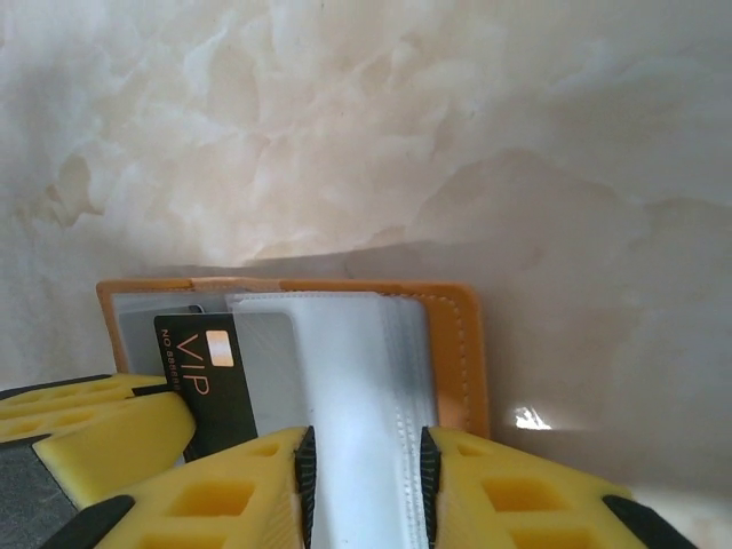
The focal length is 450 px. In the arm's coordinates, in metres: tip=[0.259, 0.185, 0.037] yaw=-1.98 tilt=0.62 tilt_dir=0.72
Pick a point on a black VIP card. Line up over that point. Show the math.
Black VIP card: at (199, 343)
Going straight down, the gripper lands at: (414, 408)
Gap right in the picture ≈ -0.067 m
Gap up in the picture ≈ 0.007 m
Picture right, in the arm's axes = (cos(yaw), sin(yaw)) = (cos(-1.98), sin(-1.98)) = (-0.398, -0.917)
Picture up, in the arm's axes = (-sin(yaw), cos(yaw)) = (0.917, -0.398)
Move = gap right × picture right + gap up × picture up = -0.067 × (-0.398, -0.917) + 0.007 × (0.917, -0.398) = (0.033, 0.059) m
Target = tip + move = (0.259, 0.185) + (0.033, 0.059) = (0.292, 0.244) m
Length of the move = √(0.033² + 0.059²) = 0.068 m
Lined up to begin with (within 0.02 m)? 0.068 ≥ 0.02, so no
